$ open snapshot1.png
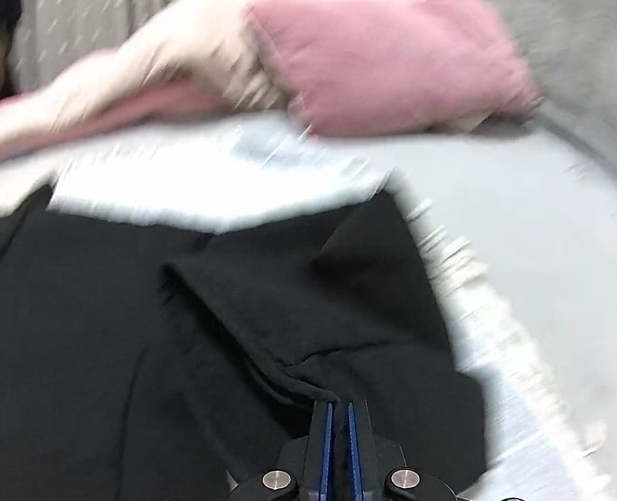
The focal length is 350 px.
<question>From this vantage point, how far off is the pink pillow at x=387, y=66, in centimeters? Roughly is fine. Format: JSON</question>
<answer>{"result_cm": 56}</answer>
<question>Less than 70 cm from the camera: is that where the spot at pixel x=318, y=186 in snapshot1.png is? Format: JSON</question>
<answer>{"result": true}</answer>
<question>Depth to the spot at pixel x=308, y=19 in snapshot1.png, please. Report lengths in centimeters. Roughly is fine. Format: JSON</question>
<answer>{"result_cm": 56}</answer>
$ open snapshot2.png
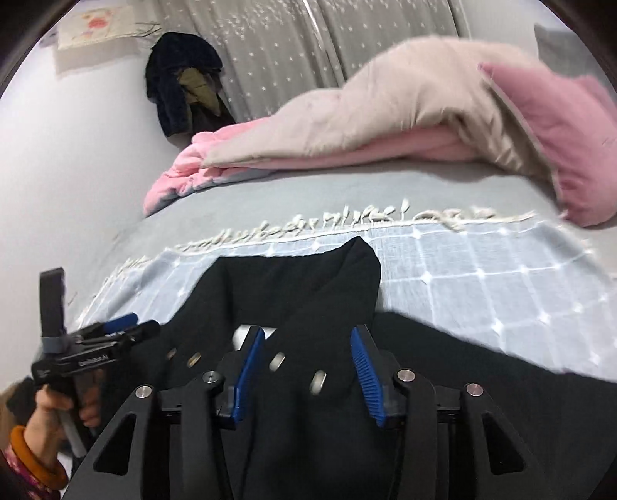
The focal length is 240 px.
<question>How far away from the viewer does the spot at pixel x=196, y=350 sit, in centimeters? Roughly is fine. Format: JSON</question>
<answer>{"result_cm": 21}</answer>
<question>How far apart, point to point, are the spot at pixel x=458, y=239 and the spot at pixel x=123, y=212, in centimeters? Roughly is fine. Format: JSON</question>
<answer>{"result_cm": 164}</answer>
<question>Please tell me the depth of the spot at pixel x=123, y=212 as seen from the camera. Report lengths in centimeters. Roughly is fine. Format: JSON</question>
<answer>{"result_cm": 113}</answer>
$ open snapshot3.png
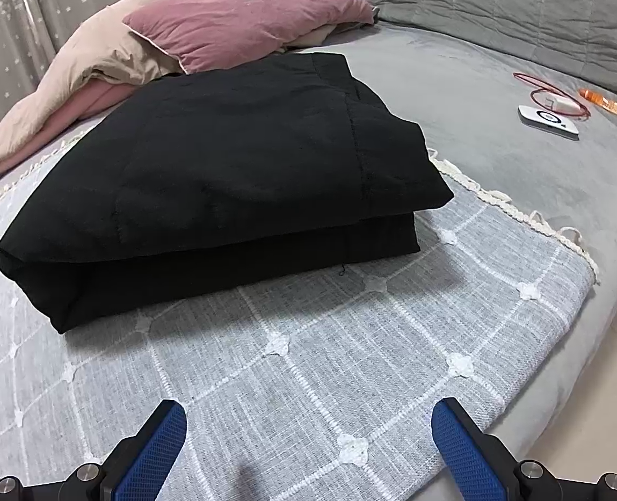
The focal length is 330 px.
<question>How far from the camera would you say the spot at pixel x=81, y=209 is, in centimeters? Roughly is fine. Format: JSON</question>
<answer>{"result_cm": 15}</answer>
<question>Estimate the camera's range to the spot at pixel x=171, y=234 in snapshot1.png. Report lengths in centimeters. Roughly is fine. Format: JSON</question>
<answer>{"result_cm": 32}</answer>
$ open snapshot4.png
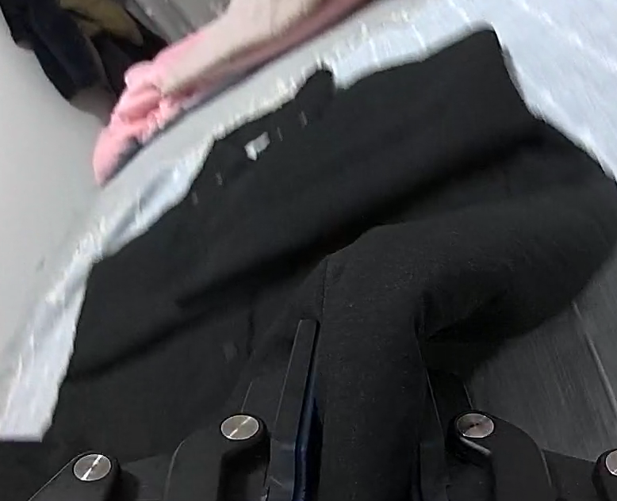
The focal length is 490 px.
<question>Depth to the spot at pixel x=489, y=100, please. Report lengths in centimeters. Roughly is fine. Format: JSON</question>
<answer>{"result_cm": 36}</answer>
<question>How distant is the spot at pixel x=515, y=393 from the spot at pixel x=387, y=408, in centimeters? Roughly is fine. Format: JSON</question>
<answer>{"result_cm": 19}</answer>
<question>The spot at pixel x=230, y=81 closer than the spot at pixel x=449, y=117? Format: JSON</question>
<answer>{"result": false}</answer>
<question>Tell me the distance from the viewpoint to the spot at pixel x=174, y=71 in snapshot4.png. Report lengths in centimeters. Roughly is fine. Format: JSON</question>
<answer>{"result_cm": 111}</answer>
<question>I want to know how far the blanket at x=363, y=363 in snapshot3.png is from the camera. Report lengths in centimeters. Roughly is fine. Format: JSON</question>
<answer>{"result_cm": 16}</answer>
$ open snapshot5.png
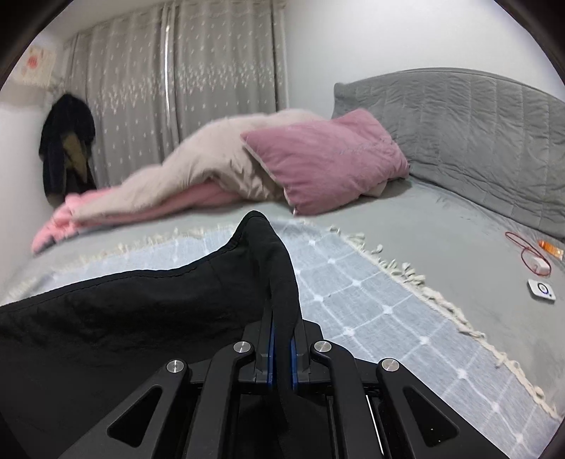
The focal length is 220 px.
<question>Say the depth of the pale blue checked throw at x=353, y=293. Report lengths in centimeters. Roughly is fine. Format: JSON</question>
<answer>{"result_cm": 31}</answer>
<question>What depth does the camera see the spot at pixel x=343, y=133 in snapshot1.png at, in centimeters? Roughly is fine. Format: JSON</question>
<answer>{"result_cm": 56}</answer>
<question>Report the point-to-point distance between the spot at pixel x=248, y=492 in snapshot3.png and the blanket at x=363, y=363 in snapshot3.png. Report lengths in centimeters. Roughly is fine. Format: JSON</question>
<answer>{"result_cm": 9}</answer>
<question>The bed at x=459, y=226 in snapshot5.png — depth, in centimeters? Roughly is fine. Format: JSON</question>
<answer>{"result_cm": 50}</answer>
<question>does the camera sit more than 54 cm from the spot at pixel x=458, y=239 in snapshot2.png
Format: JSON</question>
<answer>{"result": false}</answer>
